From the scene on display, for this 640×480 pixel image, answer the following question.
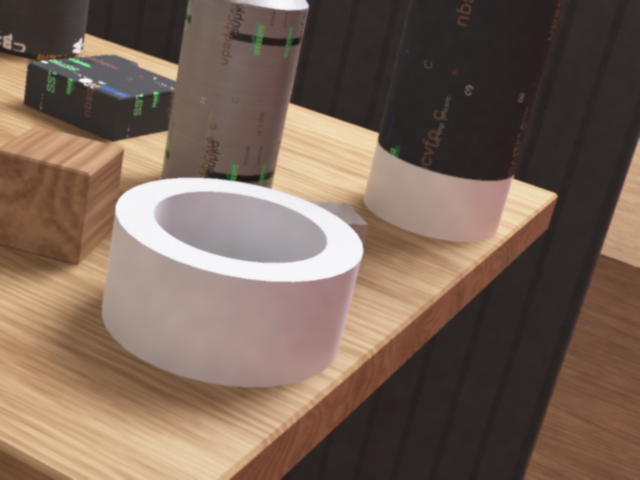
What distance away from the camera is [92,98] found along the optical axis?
2.132 feet

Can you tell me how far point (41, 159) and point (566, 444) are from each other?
1.958 metres

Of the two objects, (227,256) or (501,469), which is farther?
(501,469)

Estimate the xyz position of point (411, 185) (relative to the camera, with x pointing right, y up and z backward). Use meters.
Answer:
(0.054, 0.032, -0.605)

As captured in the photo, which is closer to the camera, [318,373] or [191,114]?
[318,373]

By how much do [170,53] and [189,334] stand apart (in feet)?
2.767

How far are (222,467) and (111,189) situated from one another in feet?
0.622

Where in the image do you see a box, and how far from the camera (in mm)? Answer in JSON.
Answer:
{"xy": [101, 95], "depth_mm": 645}

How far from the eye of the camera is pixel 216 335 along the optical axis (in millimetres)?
397

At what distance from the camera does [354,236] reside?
1.483ft

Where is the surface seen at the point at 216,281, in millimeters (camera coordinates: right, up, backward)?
(-40, -16, -389)

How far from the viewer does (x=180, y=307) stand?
0.396 m

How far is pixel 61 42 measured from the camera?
793 mm

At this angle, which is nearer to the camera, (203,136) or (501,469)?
(203,136)

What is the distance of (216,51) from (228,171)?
0.221 feet

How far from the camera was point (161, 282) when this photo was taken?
0.396 meters

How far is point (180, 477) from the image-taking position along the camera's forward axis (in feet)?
1.133

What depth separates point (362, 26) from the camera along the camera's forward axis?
107.6 cm
